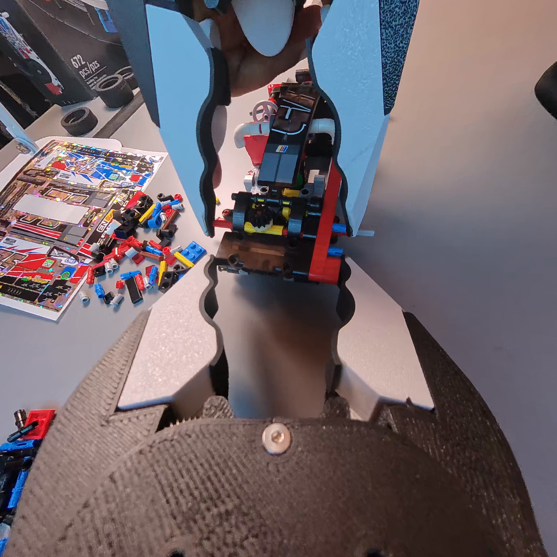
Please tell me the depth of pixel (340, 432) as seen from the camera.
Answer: Looks like 2.0 inches.
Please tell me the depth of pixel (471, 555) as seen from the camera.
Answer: Looks like 1.4 inches.
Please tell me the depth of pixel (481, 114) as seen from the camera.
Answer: Looks like 8.5 inches.
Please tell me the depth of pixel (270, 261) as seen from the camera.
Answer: Looks like 5.3 inches.
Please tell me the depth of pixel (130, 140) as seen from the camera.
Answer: Looks like 11.6 inches.
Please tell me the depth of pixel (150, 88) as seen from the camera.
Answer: Looks like 4.0 inches.
